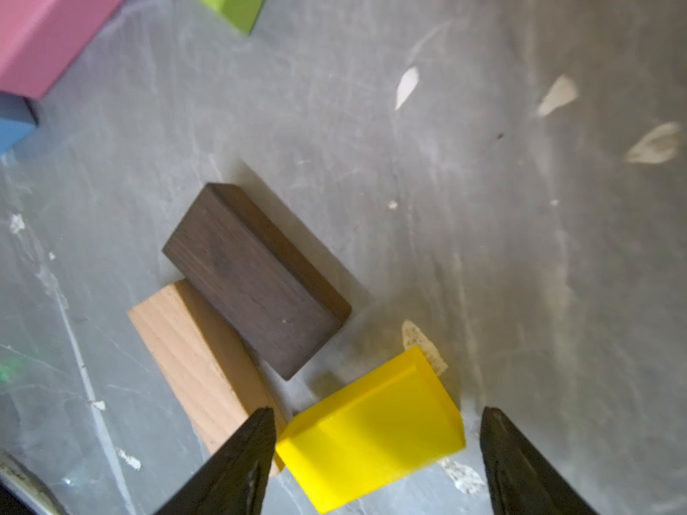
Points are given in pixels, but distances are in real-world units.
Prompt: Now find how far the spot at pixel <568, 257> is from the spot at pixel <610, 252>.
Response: ~0.4 inches

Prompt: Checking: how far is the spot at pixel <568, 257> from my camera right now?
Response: ~3.2 inches

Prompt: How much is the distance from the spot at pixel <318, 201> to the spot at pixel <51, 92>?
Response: ~4.3 inches

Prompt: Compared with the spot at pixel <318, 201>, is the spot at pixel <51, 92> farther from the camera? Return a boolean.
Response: True

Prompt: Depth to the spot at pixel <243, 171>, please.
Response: ~4.1 inches

